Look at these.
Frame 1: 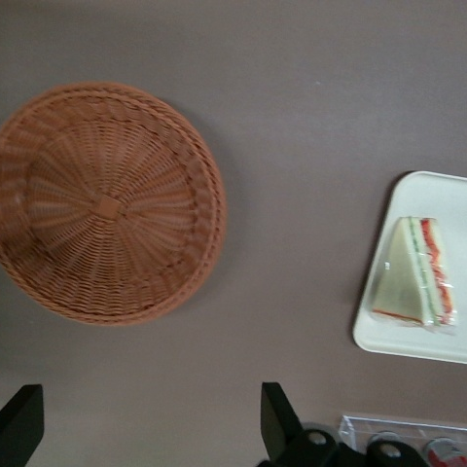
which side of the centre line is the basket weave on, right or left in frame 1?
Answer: left
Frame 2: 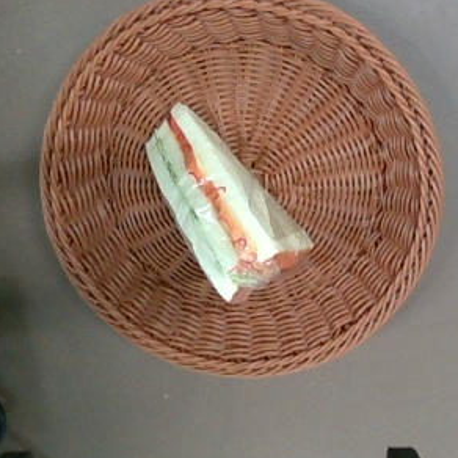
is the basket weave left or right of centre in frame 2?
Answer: right
